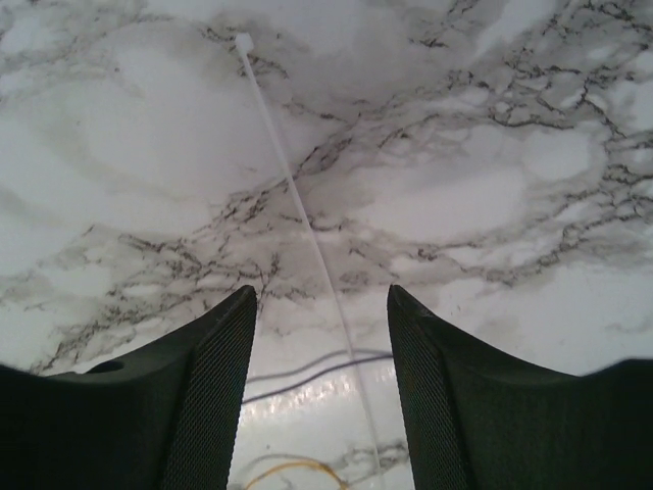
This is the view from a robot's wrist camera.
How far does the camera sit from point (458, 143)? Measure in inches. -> 7.2 inches.
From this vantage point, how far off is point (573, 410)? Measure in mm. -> 44 millimetres.
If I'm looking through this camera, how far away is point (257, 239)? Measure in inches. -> 7.7 inches.
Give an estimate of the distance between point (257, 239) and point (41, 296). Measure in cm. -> 11.7 centimetres.
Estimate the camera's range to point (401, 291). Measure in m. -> 0.141 metres.
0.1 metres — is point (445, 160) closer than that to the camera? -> No.
